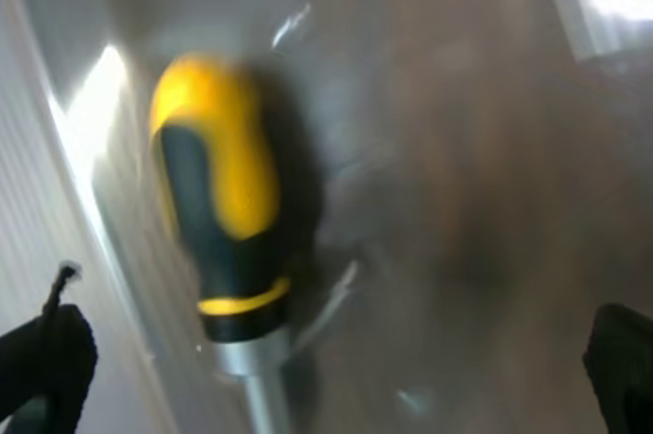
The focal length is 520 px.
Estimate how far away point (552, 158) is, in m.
0.155
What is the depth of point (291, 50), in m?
0.159
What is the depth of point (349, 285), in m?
0.163
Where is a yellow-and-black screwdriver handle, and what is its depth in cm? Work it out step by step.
Location: (209, 145)
Endpoints: (188, 55), (257, 337)
Apparent size = √((257 − 188)² + (337 − 55)²) = 290 px
Actual size ≈ 7.8 cm
Distance from the camera = focal length × actual size / apparent size = 520 × 7.8 / 290 = 14.0 cm
